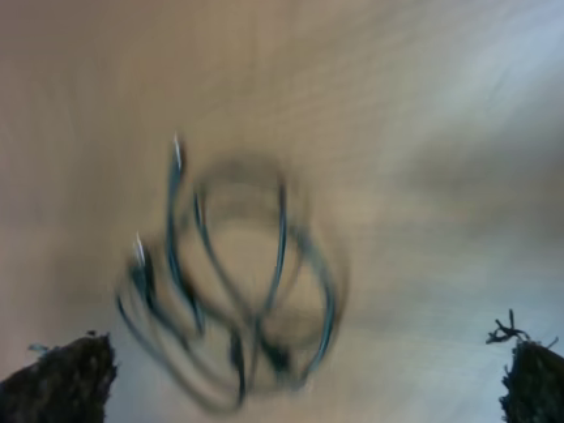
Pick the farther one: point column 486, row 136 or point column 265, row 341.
point column 265, row 341

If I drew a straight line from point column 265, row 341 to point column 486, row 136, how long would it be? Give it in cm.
20.5

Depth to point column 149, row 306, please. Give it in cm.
37.2

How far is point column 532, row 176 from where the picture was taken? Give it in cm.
18.8

